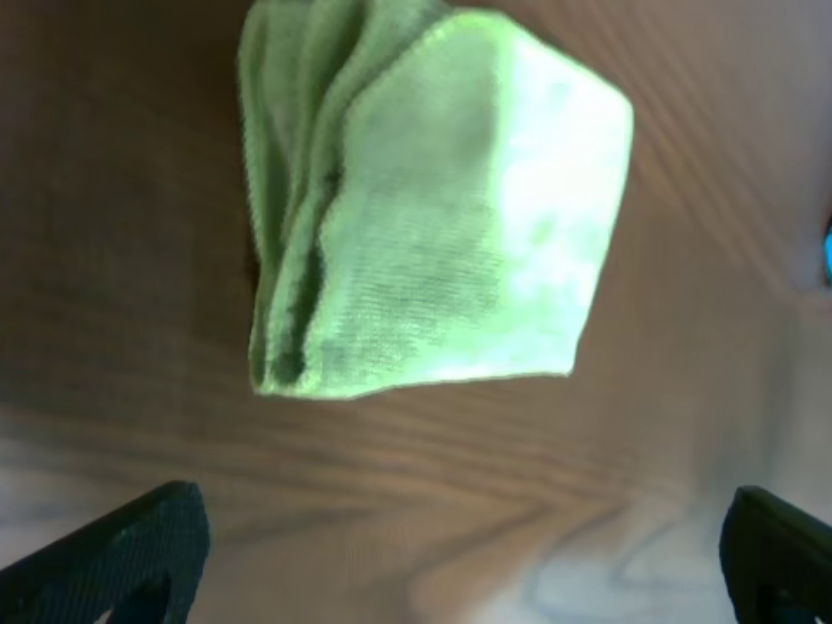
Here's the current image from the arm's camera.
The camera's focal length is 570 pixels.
Need the vertical delta between the gripper's pointing axis and the cloth at (441, 137) in end-effector coordinates.
0.048 m up
Is the cloth at (441, 137) still farther away than 0.2 m along the line the tool tip is pointing?
No
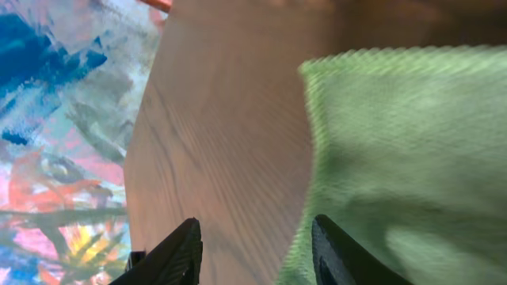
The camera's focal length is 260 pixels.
Need the vertical delta between the gripper's pointing axis and the cloth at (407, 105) in end-effector coordinates.
0.042 m up
Is the cloth still farther away than 0.04 m along the line the tool tip is pointing?
No
